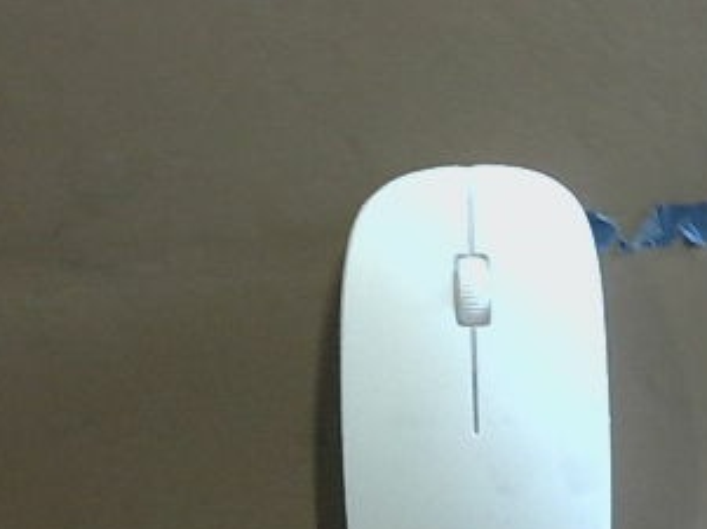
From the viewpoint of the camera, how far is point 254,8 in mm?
251

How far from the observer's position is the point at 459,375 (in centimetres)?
23.0

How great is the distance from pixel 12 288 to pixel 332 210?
75 millimetres

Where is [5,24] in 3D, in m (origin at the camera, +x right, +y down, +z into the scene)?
(-0.079, -0.055, 0.257)

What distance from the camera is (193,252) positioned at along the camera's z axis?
257mm

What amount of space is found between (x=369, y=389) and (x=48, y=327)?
80 millimetres

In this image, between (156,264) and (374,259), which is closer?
(374,259)

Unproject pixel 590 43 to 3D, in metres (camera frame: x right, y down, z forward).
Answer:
(0.054, -0.051, 0.244)

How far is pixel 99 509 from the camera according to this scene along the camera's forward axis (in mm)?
264

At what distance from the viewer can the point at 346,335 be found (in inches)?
9.26

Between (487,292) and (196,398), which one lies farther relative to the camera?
(196,398)

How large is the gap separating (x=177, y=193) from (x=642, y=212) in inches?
4.22

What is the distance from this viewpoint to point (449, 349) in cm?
23.1

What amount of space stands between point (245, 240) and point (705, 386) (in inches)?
4.39

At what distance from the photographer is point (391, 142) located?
0.823ft

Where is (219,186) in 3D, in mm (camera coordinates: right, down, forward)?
(-30, -18, 256)

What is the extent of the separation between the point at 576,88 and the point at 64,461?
0.479 feet

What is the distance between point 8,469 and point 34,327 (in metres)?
0.033

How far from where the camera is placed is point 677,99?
243 mm

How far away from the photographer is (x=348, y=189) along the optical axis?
25.3cm
